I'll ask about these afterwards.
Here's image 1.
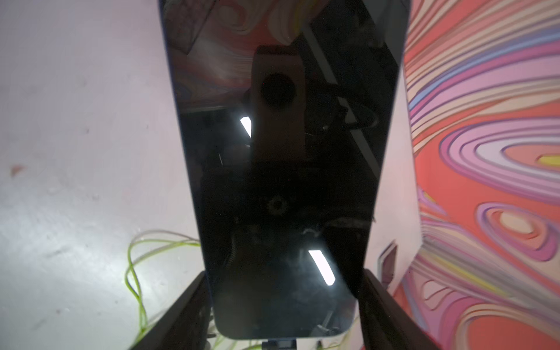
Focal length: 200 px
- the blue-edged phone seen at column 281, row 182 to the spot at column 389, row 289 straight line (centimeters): 71.1
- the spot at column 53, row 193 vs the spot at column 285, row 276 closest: spot at column 285, row 276
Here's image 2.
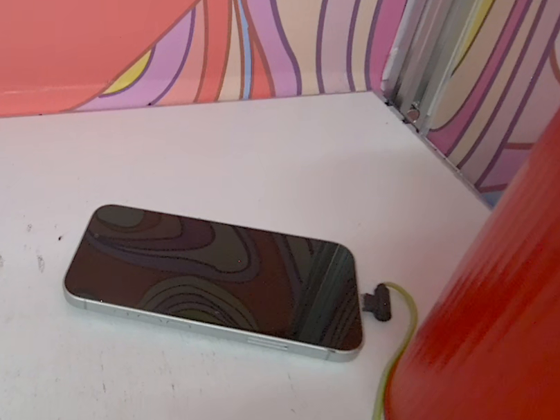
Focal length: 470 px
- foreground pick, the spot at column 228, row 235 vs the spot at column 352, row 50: spot at column 228, row 235
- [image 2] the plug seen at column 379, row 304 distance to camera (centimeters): 25.5
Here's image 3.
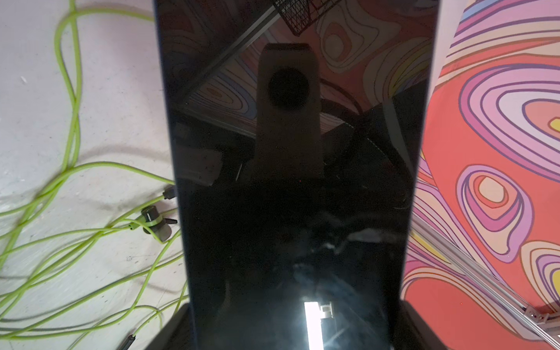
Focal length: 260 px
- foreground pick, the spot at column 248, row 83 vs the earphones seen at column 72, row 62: spot at column 248, row 83
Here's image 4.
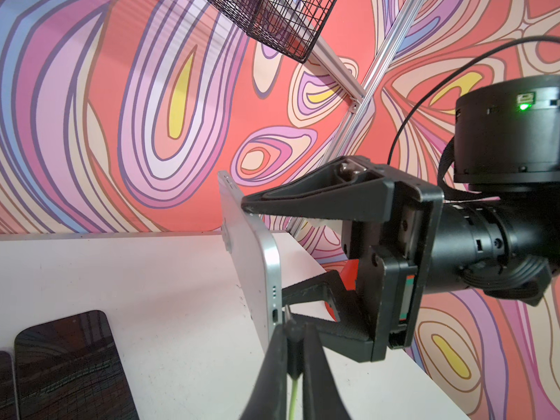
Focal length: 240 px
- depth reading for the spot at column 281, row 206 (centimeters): 12.5
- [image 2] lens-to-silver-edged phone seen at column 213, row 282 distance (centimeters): 23.9
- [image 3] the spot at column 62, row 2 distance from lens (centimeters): 10.5
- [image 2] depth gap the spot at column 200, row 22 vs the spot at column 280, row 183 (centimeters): 7.0
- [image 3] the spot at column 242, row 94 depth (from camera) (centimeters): 6.7
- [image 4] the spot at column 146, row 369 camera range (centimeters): 27.6
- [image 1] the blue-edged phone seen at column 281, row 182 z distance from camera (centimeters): 7.2
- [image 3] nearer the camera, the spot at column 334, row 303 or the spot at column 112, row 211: spot at column 334, row 303
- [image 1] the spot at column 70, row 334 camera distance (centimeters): 15.7
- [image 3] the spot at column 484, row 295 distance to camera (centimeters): 69.0
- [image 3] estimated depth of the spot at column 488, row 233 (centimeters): 62.4
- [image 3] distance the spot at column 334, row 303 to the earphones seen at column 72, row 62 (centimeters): 14.2
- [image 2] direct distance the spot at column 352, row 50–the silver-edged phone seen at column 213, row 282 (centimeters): 29.0
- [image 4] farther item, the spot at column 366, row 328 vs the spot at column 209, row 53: spot at column 209, row 53
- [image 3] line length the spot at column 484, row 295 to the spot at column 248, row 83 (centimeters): 90.1
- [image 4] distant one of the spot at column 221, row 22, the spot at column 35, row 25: spot at column 221, row 22
